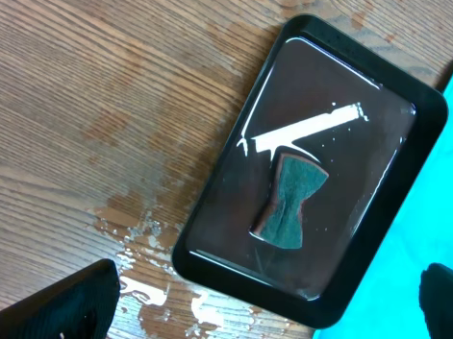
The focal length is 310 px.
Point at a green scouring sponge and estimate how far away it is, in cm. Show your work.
Position in the image: (302, 176)
Opposite edges: (273, 244), (307, 160)
Size in pixels = sqrt((307 - 273)**2 + (244 - 160)**2) = 91 px
Actual size ~ 9.4 cm
Distance from the camera = focal length * actual size / size in pixels = 310 * 9.4 / 91 = 32.0 cm
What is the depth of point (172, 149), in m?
0.314
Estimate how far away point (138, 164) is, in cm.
31.1
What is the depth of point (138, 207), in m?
0.317
